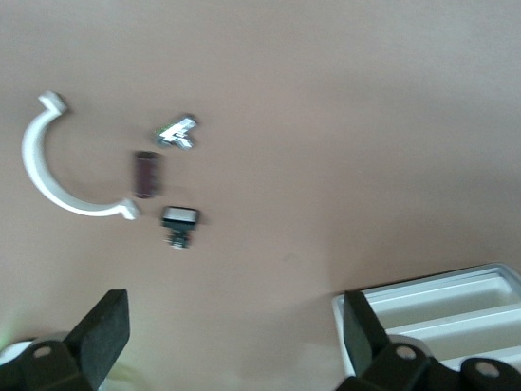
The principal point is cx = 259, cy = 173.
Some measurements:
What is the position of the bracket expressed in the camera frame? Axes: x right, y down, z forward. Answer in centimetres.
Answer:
[-30.6, -1.9, 50.1]
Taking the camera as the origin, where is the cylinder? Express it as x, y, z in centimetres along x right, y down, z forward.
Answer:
[-15.4, 0.3, 50.2]
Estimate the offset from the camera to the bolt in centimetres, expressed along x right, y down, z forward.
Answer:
[-10.7, -5.3, 48.4]
